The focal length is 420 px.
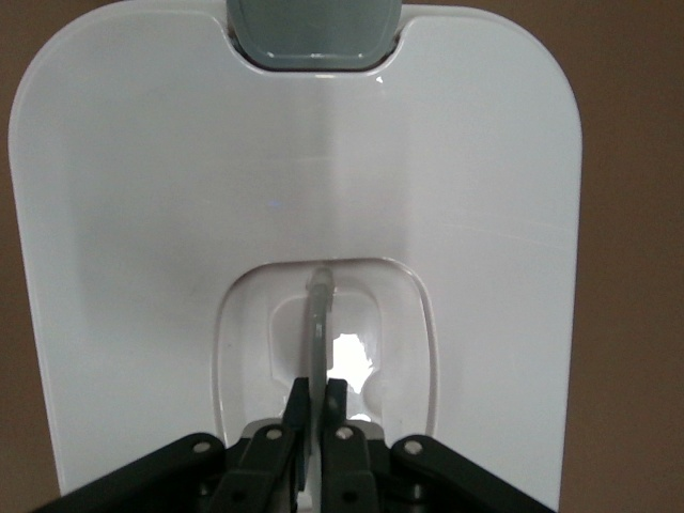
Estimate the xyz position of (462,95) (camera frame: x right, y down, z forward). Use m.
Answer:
(0.048, -0.068, 0.169)

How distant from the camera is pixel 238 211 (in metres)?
0.17

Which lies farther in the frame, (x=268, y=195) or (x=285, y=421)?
(x=268, y=195)

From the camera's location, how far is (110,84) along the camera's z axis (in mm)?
157

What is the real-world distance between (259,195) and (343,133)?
0.04m

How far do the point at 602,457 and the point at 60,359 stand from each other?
0.43m

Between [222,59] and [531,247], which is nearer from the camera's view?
[222,59]

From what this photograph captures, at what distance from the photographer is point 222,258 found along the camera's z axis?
0.17m

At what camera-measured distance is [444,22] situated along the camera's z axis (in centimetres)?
16.4

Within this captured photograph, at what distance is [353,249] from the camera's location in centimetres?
17.4

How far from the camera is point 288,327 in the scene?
178mm

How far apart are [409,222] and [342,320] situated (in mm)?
51

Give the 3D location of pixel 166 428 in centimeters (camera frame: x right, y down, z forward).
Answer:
(-7.8, 7.3, 18.0)

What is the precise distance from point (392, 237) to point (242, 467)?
4.24 inches

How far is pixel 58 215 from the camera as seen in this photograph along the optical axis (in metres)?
0.16

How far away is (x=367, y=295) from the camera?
18.2 cm

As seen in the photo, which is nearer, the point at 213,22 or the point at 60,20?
the point at 213,22

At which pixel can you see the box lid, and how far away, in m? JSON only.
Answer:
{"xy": [449, 204], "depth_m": 0.177}
